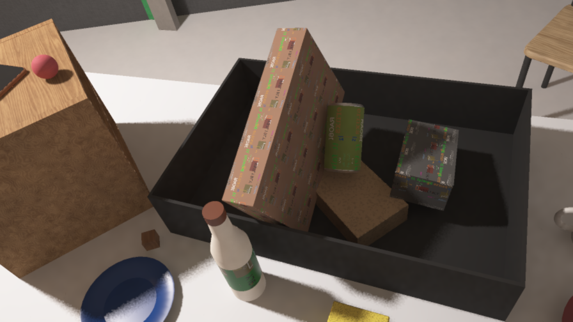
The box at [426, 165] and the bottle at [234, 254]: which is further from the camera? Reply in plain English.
The more distant is the box.
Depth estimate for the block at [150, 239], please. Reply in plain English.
It's about 83.2cm away.
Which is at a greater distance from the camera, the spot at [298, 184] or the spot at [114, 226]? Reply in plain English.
It's the spot at [114, 226].
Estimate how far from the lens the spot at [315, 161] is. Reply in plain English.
Estimated at 79.7cm.
